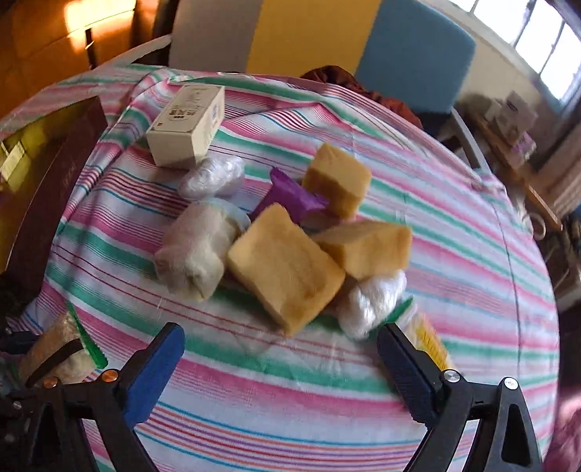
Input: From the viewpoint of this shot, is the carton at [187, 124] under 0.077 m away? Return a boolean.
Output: False
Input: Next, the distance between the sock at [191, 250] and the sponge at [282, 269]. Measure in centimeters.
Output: 5.7 cm.
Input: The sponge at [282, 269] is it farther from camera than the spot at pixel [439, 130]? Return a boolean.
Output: False
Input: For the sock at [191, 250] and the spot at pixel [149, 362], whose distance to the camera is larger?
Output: The sock at [191, 250].
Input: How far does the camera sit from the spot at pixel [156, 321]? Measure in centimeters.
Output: 14.7 cm.
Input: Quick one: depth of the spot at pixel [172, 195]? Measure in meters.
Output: 0.207 m.
